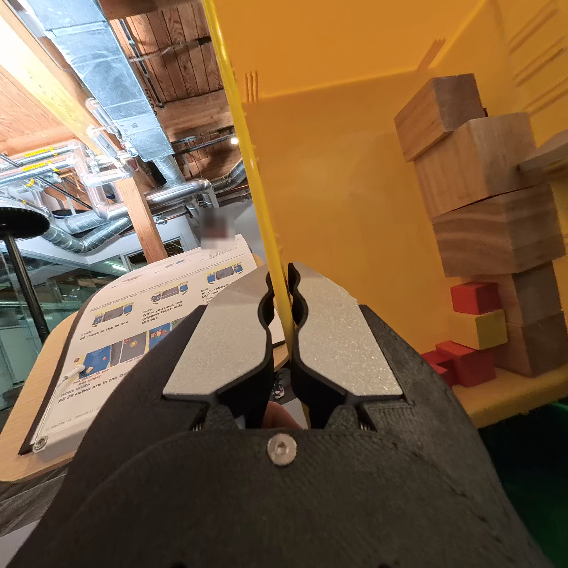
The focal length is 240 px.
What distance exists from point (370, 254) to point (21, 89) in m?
3.541

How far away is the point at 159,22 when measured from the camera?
6.743ft

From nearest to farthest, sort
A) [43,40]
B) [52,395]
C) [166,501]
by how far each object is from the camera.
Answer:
[166,501] → [52,395] → [43,40]

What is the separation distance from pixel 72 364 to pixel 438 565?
0.408 metres

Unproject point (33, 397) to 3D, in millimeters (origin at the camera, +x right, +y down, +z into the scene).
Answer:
(-300, 136, 285)

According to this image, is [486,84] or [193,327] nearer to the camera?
[193,327]

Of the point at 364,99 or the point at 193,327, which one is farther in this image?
the point at 364,99

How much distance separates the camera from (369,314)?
0.090 metres

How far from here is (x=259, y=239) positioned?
468.5cm

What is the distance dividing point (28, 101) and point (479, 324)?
371.1cm

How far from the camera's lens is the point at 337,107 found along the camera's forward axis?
0.652 feet

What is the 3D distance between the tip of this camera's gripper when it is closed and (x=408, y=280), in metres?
0.115

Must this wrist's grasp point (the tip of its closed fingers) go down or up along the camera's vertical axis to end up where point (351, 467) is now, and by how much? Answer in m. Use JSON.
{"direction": "down", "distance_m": 0.046}

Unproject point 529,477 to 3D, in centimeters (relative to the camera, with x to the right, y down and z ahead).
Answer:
(17.1, 13.4, 16.6)

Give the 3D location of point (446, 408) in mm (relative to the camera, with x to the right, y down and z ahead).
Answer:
(41, 31, 60)

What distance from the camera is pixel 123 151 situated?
2.298 m

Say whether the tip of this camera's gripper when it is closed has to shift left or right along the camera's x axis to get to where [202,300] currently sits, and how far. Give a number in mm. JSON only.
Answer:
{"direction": "left", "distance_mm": 119}

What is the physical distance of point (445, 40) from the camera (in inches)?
7.25

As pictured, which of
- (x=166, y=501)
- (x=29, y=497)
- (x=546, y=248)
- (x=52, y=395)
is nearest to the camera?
(x=166, y=501)

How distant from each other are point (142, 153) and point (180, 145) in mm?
1454

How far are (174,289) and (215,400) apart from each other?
13.83 inches

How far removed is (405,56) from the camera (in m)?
0.193

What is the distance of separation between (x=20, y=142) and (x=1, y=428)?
437.0 centimetres

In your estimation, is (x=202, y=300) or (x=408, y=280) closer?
(x=408, y=280)

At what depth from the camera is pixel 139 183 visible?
2714 millimetres

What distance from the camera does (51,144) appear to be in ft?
8.664

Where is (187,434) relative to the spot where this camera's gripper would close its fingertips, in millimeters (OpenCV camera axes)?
(-21, 43, -91)
